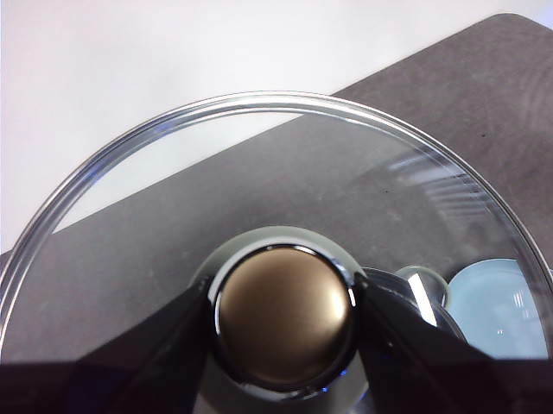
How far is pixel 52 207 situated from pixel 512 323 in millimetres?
587

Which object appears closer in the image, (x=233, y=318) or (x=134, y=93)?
(x=233, y=318)

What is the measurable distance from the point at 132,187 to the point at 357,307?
0.756 metres

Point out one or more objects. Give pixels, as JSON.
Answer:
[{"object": "glass lid", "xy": [260, 172]}]

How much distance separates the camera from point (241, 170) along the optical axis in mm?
793

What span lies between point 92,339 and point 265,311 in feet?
2.057

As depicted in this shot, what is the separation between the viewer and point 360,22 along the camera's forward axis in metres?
0.797

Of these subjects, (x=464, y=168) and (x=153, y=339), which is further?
(x=464, y=168)

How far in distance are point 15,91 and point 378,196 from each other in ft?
1.975

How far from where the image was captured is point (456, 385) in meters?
0.067

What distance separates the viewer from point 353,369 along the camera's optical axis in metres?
0.116

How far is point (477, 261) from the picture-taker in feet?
1.978

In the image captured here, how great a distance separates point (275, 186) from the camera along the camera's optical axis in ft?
2.469

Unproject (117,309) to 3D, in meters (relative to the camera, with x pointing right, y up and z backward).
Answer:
(-0.272, -0.168, -0.651)

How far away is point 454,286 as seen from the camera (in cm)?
58.2

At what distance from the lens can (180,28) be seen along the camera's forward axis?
0.636m

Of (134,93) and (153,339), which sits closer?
(153,339)

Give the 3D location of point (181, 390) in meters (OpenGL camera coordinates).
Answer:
(-0.025, -0.045, -0.097)
